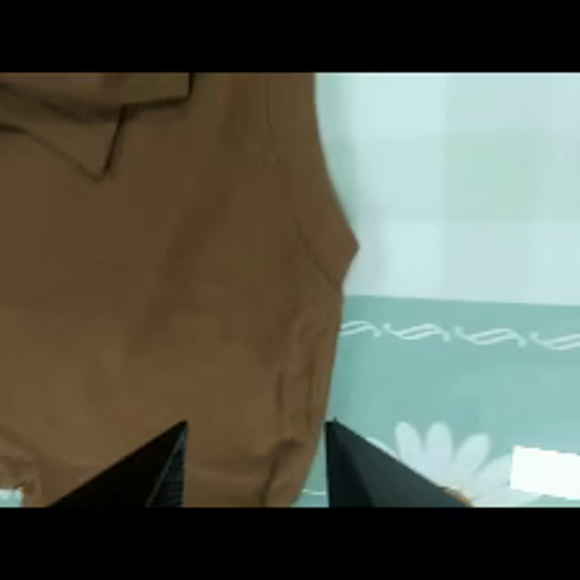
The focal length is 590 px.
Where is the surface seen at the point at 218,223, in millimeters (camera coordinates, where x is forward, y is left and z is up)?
(332, 18, 55)

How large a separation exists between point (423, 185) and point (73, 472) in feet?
1.013

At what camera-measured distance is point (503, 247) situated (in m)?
0.296

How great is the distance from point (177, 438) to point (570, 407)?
0.238 metres

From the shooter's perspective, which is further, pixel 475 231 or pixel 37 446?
pixel 37 446

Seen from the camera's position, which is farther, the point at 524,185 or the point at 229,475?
the point at 229,475

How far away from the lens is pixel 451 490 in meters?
0.359

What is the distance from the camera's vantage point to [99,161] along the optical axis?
336mm

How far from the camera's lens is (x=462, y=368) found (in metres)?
0.327

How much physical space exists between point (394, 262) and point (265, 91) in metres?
0.110

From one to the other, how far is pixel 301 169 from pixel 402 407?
0.149m

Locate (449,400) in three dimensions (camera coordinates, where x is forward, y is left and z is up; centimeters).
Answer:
(33.7, -11.2, -4.4)

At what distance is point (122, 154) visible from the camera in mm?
333

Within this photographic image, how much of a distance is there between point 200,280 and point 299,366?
7.7 centimetres

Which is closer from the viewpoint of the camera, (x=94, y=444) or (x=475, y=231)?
(x=475, y=231)

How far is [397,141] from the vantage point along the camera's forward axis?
0.291 m

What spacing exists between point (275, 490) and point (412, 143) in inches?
8.82

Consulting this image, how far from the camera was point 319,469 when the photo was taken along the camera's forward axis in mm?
379

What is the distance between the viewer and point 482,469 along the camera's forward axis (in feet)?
1.141

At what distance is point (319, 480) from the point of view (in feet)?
1.252

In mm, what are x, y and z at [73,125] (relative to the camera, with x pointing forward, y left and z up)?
(331, 99, 110)
